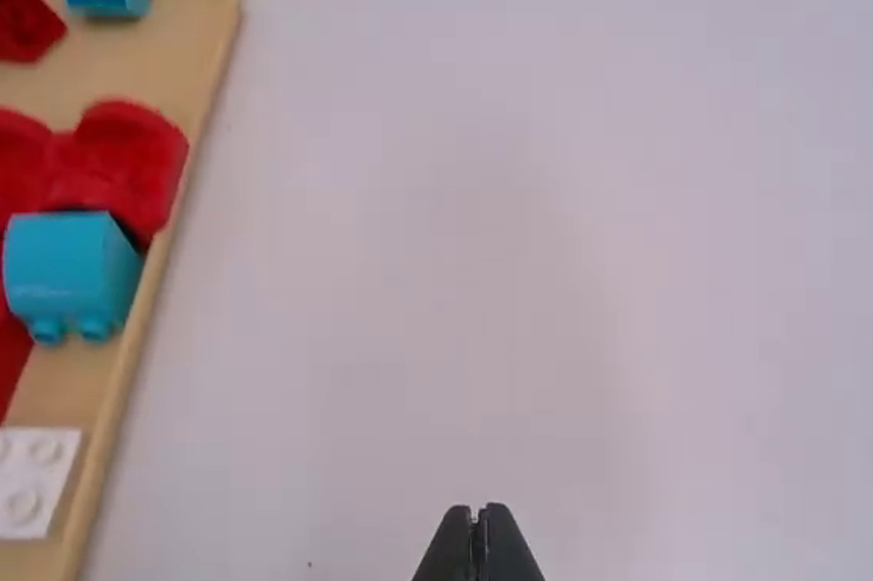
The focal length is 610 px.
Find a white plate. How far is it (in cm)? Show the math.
Pixel: (14, 481)
Endpoints: (19, 427), (19, 539)
Apparent size = 539 - 427 = 112 px
True size ≈ 3.5 cm
Distance from the camera = focal length * true size / apparent size = 610 * 3.5 / 112 = 19.1 cm
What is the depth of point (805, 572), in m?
0.178
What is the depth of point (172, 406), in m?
0.204
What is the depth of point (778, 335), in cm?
22.1
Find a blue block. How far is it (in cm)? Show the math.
Pixel: (71, 272)
Endpoints: (73, 211), (73, 335)
Apparent size = 335 - 211 = 124 px
True size ≈ 4.2 cm
Distance from the camera = focal length * true size / apparent size = 610 * 4.2 / 124 = 20.7 cm
